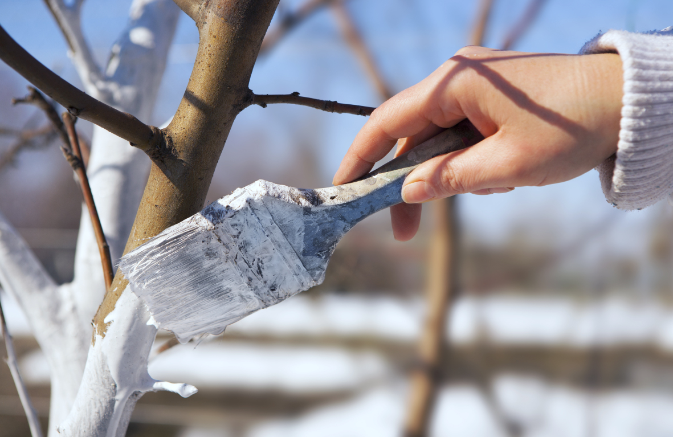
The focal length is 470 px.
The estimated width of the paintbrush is 5.9 cm.
